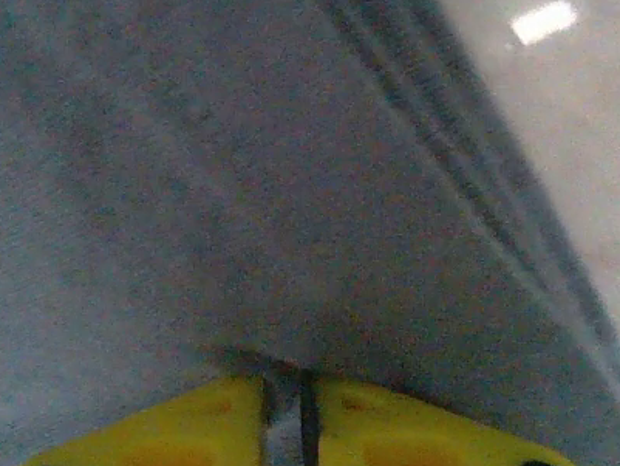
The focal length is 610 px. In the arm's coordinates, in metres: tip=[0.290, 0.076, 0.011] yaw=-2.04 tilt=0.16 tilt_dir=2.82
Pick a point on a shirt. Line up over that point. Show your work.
Shirt: at (102, 109)
Where the gripper would land: (288, 401)
Gap right in the picture ≈ -0.017 m
Gap up in the picture ≈ 0.052 m
Picture right, in the arm's axes = (cos(yaw), sin(yaw)) = (cos(-2.04), sin(-2.04)) = (-0.452, -0.892)
Picture up, in the arm's axes = (-sin(yaw), cos(yaw)) = (0.892, -0.452)
Move = gap right × picture right + gap up × picture up = -0.017 × (-0.452, -0.892) + 0.052 × (0.892, -0.452) = (0.054, -0.008) m
Target = tip + move = (0.290, 0.076) + (0.054, -0.008) = (0.344, 0.068) m
Length of the move = √(0.054² + (-0.008)²) = 0.055 m
Lined up before the move (within 0.02 m)? 0.055 ≥ 0.02, so no
